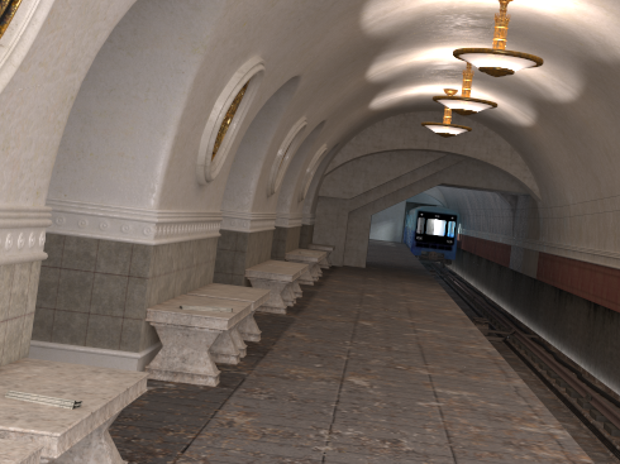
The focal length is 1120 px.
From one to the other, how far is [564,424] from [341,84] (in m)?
5.70

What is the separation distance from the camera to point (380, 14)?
40.7ft

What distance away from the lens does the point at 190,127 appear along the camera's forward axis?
870cm

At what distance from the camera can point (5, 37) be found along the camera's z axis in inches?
170

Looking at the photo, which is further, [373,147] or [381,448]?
[373,147]

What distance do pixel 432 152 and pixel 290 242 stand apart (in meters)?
7.39

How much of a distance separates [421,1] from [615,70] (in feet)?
9.60

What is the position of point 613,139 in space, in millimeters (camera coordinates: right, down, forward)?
(4579, -1389, 16687)

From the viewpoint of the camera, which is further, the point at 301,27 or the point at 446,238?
the point at 446,238

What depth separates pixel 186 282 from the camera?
999cm

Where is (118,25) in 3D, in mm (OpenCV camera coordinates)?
(-1339, -1443, 7835)

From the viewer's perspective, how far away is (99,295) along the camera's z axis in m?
8.30

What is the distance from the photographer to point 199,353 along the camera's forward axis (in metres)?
8.41

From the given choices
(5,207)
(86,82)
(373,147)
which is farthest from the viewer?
(373,147)

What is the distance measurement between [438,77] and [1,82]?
16.3 m

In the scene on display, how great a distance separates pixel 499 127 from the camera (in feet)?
82.7

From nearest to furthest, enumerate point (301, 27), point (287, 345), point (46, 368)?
1. point (46, 368)
2. point (301, 27)
3. point (287, 345)

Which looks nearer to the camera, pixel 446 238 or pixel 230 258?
pixel 230 258

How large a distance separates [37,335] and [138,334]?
2.41ft

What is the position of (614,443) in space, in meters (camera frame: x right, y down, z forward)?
(3.72, 2.57, 13.78)

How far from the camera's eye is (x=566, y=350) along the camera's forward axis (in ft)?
74.8

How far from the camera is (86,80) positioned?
26.7ft

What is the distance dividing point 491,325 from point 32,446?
85.1ft
